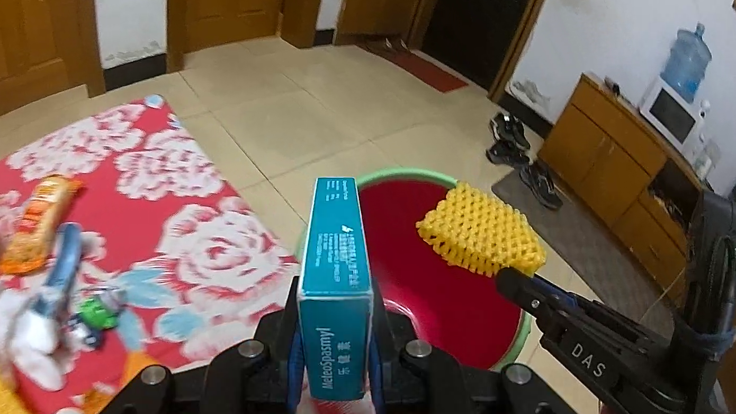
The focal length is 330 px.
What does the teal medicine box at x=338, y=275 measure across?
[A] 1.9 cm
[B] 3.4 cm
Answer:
A
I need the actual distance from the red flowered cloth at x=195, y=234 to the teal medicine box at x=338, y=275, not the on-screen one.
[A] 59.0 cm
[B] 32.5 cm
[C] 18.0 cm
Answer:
C
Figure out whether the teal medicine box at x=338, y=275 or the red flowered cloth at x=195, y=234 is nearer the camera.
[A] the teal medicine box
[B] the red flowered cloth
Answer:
A
